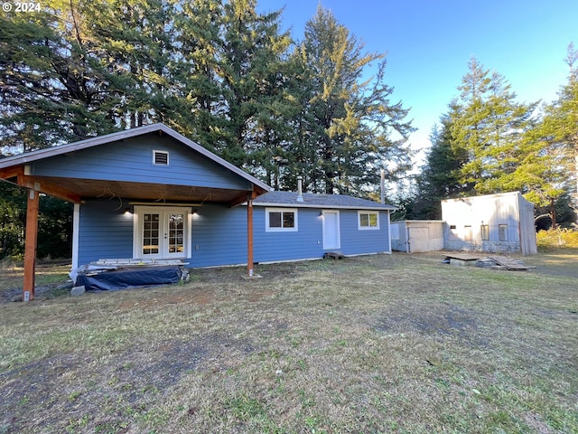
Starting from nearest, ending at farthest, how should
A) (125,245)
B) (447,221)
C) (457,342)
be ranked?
(457,342) < (125,245) < (447,221)

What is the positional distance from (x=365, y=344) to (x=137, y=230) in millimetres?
7556

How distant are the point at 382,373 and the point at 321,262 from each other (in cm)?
743

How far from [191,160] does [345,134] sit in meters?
16.1

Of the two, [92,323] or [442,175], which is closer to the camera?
[92,323]

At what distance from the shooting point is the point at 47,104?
1165 cm

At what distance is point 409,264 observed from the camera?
9273mm

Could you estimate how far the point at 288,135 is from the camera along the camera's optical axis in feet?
58.8

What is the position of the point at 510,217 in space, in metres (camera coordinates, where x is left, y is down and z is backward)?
(-10.61, 0.02, -12.09)

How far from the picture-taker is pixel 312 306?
4336 millimetres

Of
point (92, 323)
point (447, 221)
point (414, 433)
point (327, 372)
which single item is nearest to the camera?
point (414, 433)

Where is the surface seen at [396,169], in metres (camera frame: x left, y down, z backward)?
(-8.58, -3.77, -20.08)

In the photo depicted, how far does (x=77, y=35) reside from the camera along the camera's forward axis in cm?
1293

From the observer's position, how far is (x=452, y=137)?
21.4 metres

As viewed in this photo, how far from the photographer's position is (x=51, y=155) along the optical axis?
4.75 m

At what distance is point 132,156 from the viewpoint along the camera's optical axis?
18.0 ft

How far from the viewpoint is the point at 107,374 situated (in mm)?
2312

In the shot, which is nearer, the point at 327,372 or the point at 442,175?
the point at 327,372

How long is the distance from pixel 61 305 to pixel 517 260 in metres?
12.9

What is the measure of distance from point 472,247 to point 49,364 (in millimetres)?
16552

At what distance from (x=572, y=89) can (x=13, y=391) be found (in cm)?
2713

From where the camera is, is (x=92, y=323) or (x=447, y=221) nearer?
(x=92, y=323)

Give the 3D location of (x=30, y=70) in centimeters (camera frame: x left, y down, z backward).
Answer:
(1199, -680, -1170)
